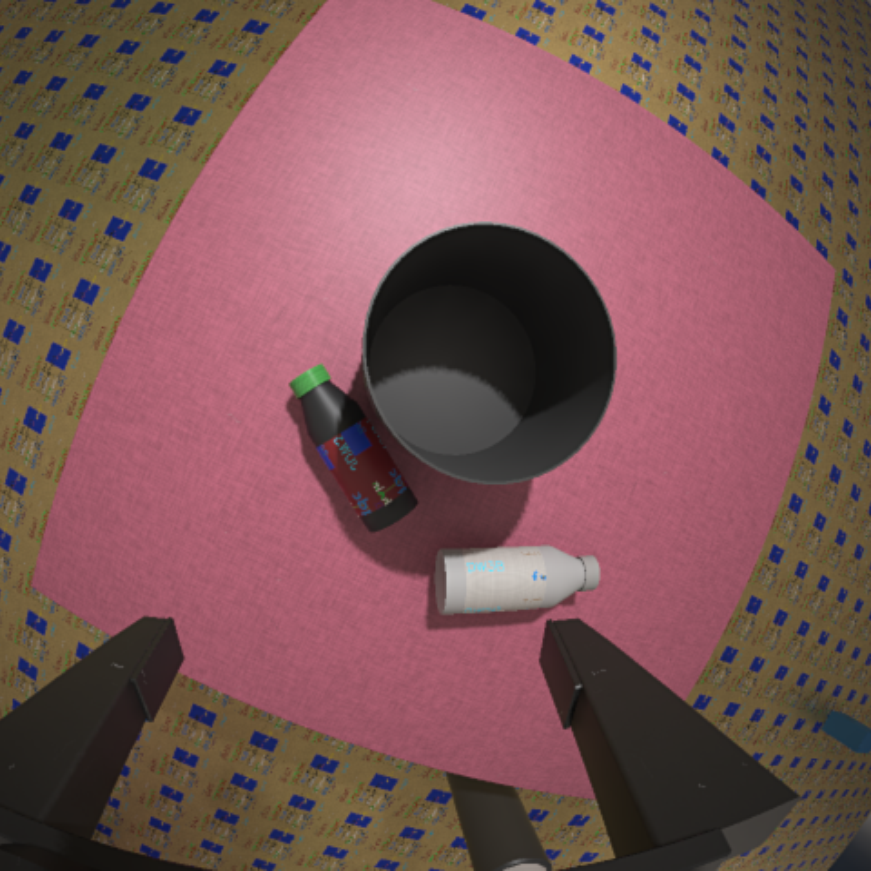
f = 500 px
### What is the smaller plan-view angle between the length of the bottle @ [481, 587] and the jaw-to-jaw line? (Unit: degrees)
2

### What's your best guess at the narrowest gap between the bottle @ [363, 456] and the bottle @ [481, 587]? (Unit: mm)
42

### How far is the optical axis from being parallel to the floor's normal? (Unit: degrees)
10

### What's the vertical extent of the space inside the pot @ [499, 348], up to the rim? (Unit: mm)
123

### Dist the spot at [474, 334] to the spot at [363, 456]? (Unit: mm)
136

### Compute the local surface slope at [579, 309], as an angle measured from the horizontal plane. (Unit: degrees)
89

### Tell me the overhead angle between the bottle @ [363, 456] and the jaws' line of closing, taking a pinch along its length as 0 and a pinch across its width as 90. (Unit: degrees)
59

